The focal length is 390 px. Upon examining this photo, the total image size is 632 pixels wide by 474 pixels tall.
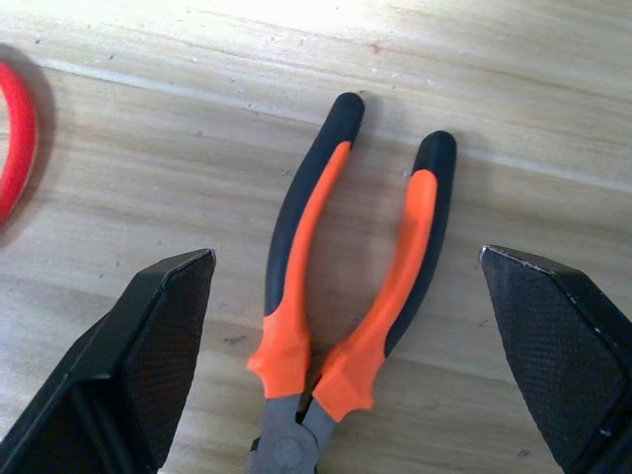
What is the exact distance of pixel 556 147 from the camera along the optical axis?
0.15 metres

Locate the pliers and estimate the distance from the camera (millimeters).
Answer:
[388,298], 123 millimeters

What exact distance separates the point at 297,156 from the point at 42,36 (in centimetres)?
10.9

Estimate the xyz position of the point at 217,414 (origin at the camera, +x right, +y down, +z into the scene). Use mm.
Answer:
(-31, 63, 133)

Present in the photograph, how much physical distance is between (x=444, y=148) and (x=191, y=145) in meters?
0.09

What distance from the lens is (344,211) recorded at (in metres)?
0.14

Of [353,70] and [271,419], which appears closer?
[271,419]

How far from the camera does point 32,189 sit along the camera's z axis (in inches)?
5.54

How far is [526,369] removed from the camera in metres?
0.08

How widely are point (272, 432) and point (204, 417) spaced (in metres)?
0.03

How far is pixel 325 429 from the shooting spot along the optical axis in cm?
11.6

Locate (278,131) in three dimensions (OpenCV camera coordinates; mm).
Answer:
(-11, -39, 148)

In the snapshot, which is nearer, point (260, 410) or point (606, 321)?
point (606, 321)

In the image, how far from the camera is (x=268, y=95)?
14.9cm

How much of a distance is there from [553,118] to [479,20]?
49mm

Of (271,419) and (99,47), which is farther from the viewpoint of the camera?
(99,47)

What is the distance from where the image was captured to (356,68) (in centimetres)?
15.1

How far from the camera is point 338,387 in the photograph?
11.7 centimetres
